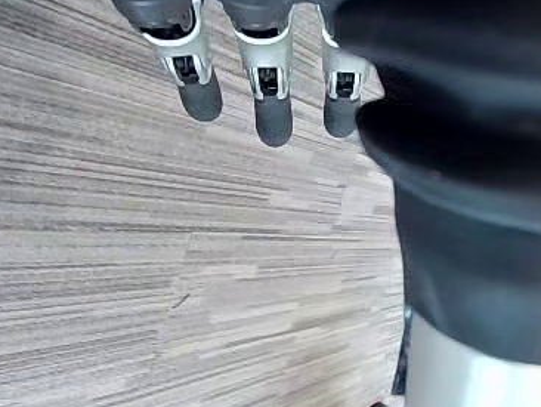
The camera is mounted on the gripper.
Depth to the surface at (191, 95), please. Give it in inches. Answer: 6.1 inches.
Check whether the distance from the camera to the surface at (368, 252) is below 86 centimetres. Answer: No.
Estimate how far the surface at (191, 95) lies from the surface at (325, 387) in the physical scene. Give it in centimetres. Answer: 136.4 centimetres.
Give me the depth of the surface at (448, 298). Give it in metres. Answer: 0.074 metres.
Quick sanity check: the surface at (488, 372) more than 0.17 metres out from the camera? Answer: No.
